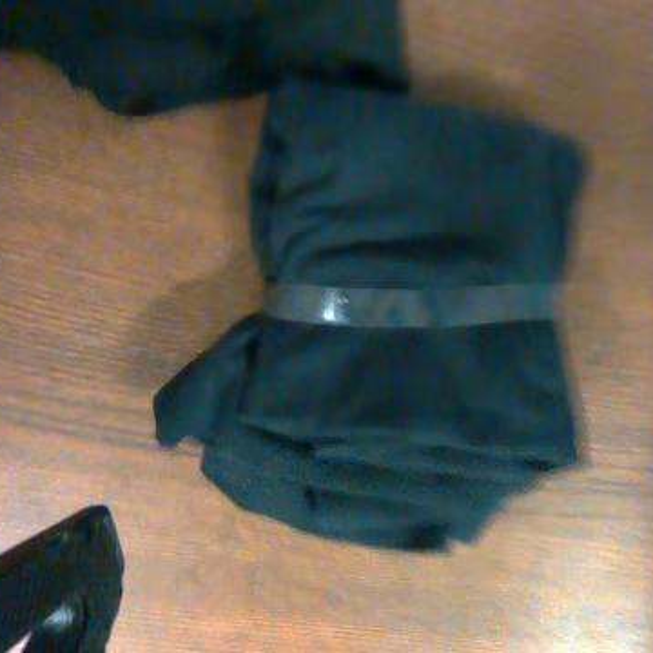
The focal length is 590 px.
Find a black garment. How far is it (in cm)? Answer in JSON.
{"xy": [164, 55], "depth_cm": 18.5}
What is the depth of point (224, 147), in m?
0.225
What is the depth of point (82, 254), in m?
0.218
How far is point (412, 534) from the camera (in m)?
0.207
